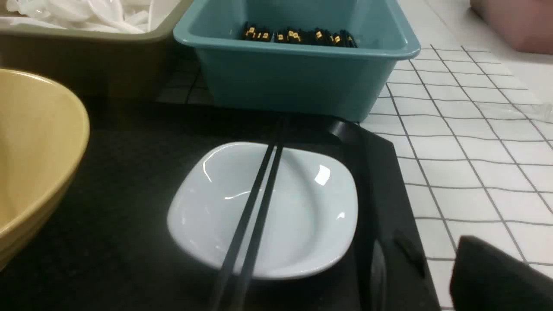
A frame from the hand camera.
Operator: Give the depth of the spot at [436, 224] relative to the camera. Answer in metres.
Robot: about 0.305 metres
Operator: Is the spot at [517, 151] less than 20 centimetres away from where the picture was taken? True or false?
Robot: false
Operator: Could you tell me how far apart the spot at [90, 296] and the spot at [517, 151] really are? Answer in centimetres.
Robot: about 38.7 centimetres
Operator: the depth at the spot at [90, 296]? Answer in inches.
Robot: about 9.6 inches
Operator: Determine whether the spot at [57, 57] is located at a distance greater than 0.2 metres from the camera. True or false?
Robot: true
